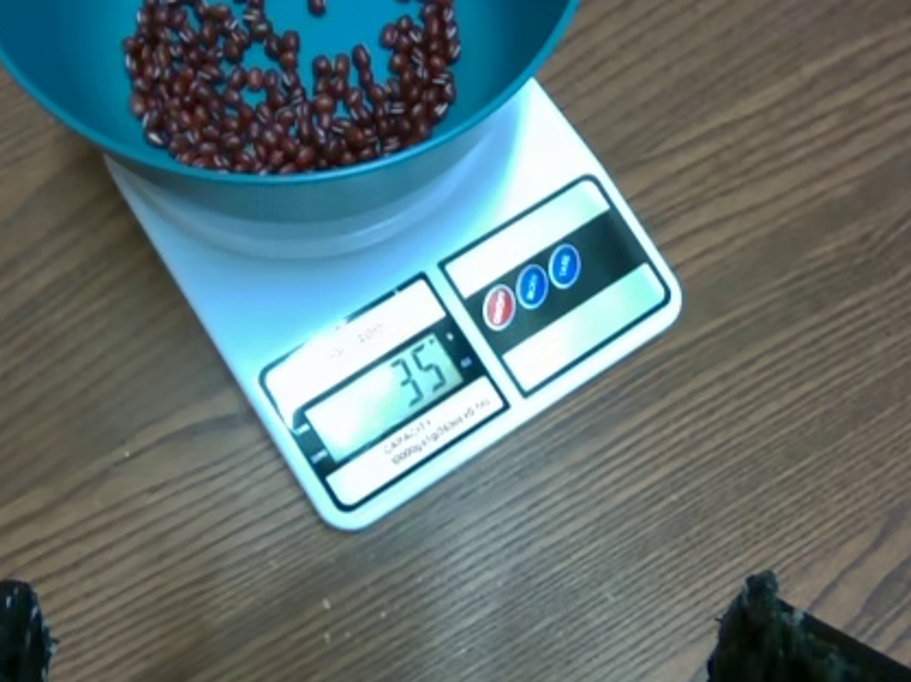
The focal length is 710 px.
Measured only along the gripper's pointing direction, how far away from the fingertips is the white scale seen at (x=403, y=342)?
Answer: ~15 centimeters
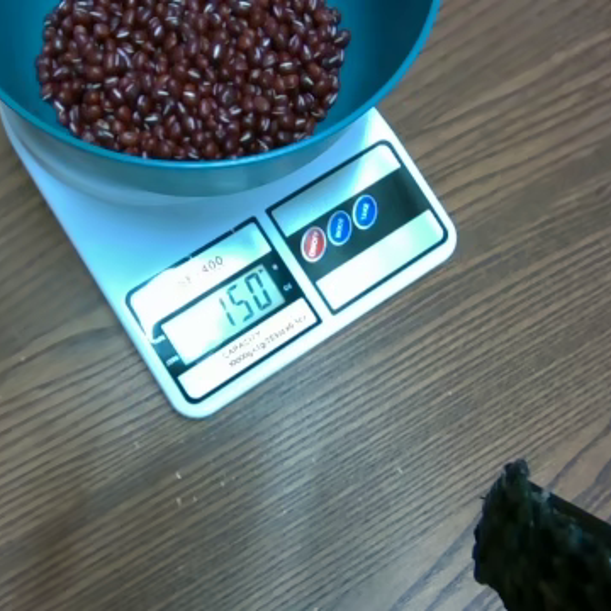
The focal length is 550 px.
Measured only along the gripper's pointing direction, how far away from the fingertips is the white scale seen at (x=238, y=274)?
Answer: ~15 centimeters
